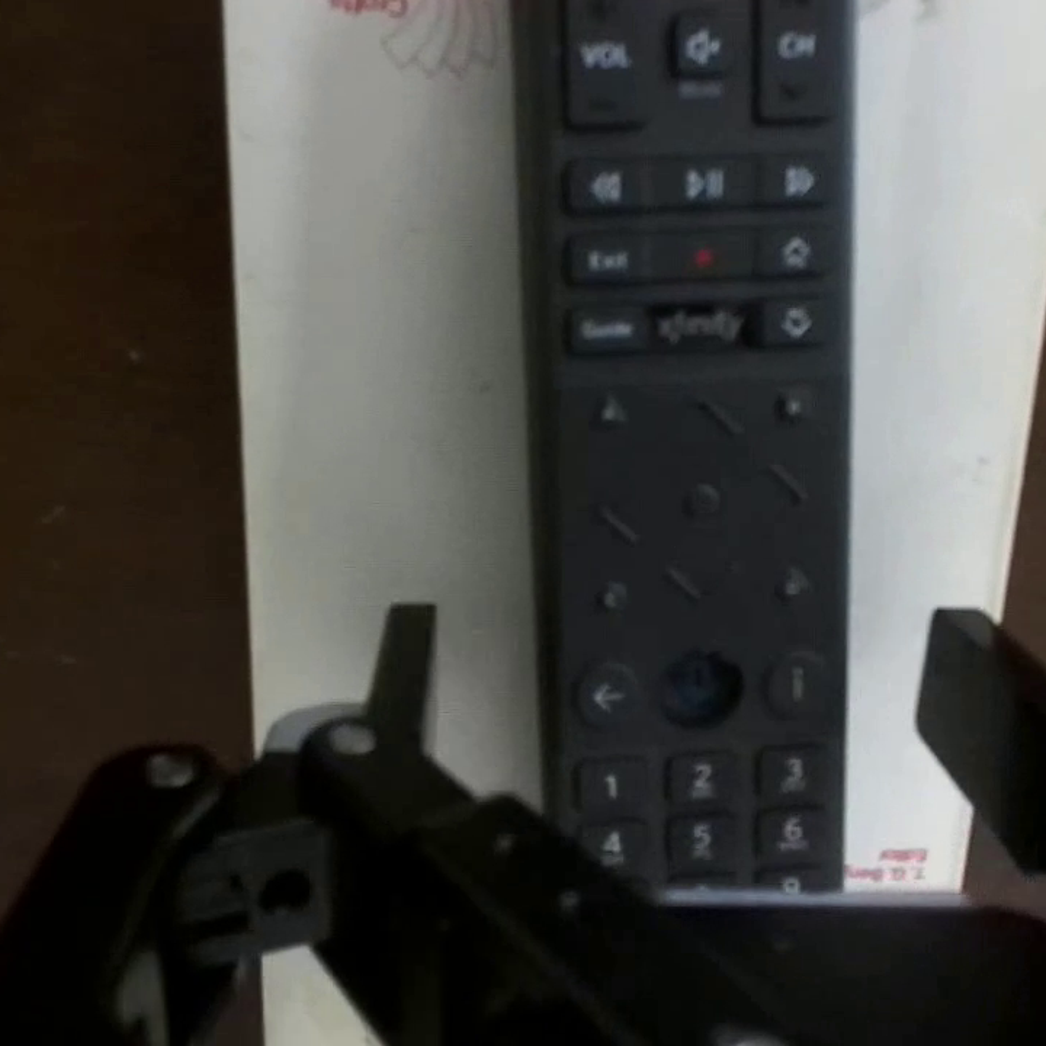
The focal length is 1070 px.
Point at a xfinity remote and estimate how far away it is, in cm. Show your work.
Location: (682, 96)
Edges: (533, 446), (849, 446)
Span in pixels = 849 - 533 = 316 px
True span ≈ 4.4 cm
Depth = focal length · true span / span in pixels = 1070 · 4.4 / 316 = 14.9 cm
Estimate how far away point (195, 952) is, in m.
0.111
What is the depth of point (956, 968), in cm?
8.8
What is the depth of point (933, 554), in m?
0.176
